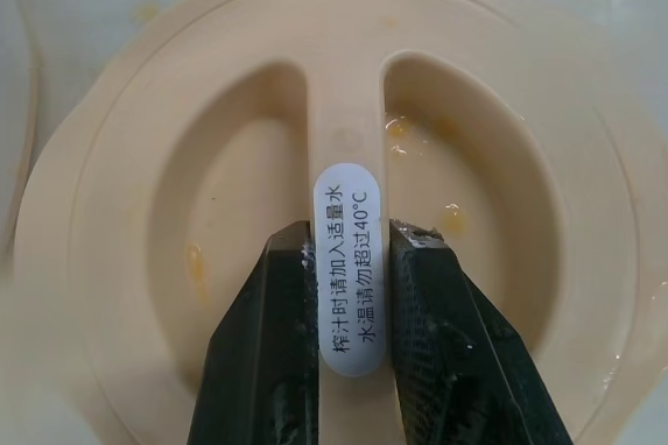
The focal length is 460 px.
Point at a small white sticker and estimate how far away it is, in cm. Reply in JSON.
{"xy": [346, 191], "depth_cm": 9.0}
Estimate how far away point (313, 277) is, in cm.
7.5
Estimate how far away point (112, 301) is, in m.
0.099
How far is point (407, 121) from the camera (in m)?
0.111
